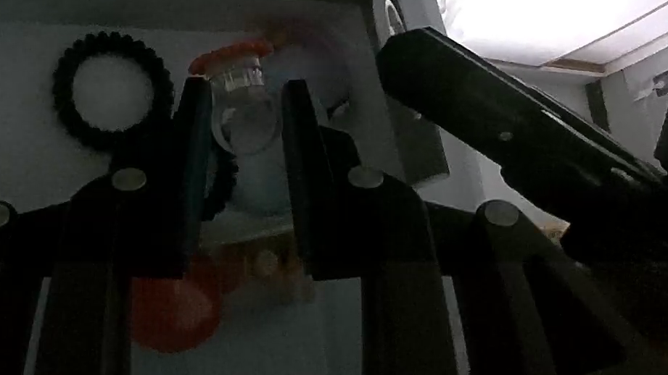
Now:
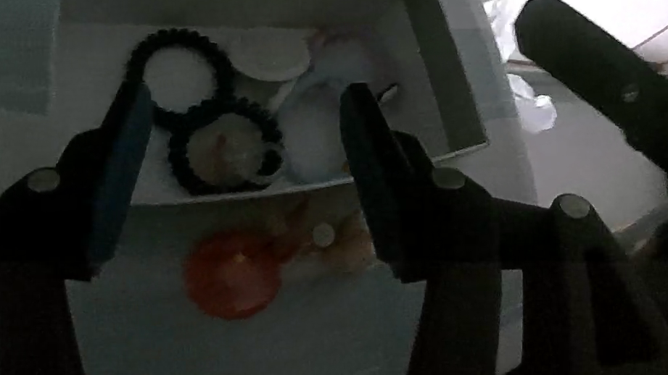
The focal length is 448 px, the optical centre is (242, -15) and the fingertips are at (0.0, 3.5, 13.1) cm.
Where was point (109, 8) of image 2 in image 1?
[36, 4]
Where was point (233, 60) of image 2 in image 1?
[172, 70]
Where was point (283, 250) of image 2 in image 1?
[226, 280]
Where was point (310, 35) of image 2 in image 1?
[259, 42]
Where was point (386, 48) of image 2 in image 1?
[339, 57]
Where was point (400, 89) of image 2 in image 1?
[351, 103]
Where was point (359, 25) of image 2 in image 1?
[311, 30]
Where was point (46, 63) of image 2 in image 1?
out of view
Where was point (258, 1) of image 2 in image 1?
[202, 3]
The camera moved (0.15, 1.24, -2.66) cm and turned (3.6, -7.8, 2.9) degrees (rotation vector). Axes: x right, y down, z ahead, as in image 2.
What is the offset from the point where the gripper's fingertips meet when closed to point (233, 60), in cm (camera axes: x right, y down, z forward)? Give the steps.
Match in image 1: (172, 70)
Lens distortion: small
Without the rotation = (172, 70) rotated by (-3.6, 7.8, -2.9) degrees = (238, 100)
Disparity in y = 100 - 60 = 40 px
Pixels from centre = 100 - (-15) = 115 px
Depth = (focal length × move down - pixels from centre × move ahead) / disparity = (448 × 1.24 - 115 × (-2.66)) / 40 = (555.52 - (-305.9)) / 40 = 861.42 / 40 = 21.5 cm
Right of the camera = (x - centre x) × depth / focal length = (233 - 242) × 21.5 / 448 = -0.4 cm
Down from the camera = (y - centre y) × depth / focal length = (60 - (-15)) × 21.5 / 448 = 3.6 cm
Offset = (right, down, depth) - fingertips = (-0.4, 3.6, 21.5) - (0.0, 3.5, 13.1) = (-0.4, 0.1, 8.4) cm
Between the fingers? no
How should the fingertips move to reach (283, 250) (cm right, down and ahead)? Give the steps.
Match in image 1: (226, 280)
Lens distortion: too large to triangulate
Estimated depth ≈ 16.8 cm
Right of the camera ≈ 1.8 cm
Down from the camera ≈ 11.5 cm
Offset = (right, down, depth) - fingertips = (1.8, 11.5, 16.8) - (0.0, 3.5, 13.1) = (1.8, 8.0, 3.7) cm
Between the fingers? no
